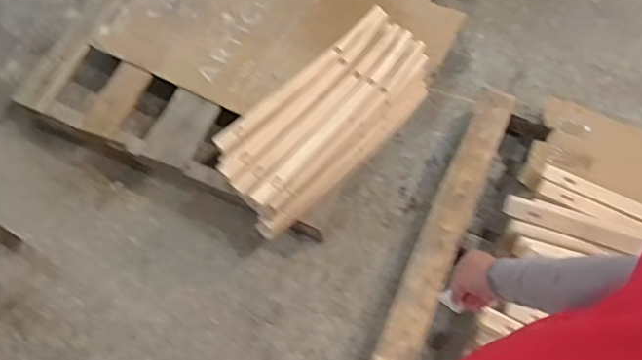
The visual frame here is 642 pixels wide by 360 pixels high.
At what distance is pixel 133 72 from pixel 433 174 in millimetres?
947

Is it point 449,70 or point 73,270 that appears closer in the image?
point 73,270

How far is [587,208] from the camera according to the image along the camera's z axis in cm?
129.6

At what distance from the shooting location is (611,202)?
131.2 cm

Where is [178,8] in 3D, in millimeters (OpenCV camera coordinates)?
(-454, -549, 1779)

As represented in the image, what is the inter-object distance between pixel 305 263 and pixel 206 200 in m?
0.34

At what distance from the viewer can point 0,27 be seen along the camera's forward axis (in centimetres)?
191.3

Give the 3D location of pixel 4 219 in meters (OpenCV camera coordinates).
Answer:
(-0.906, 0.113, 1.607)

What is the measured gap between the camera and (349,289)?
1.48m

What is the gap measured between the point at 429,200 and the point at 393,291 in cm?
26.3

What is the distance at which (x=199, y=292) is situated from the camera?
1471 mm

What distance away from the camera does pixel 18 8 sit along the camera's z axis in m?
1.98

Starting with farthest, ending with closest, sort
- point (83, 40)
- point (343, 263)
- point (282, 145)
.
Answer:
point (83, 40), point (343, 263), point (282, 145)

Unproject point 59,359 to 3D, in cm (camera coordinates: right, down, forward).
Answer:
(-65.5, 45.1, 141.0)

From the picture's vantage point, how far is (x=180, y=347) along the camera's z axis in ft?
4.62

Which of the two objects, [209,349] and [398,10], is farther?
[398,10]

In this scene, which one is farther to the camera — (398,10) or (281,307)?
(398,10)

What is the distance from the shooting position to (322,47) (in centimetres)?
179.4

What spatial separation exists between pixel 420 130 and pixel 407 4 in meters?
0.46

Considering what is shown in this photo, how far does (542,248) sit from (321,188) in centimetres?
52.8

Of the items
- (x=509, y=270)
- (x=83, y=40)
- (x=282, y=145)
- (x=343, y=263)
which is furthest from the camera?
(x=83, y=40)

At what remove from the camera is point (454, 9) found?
1834mm

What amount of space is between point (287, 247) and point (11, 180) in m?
0.85
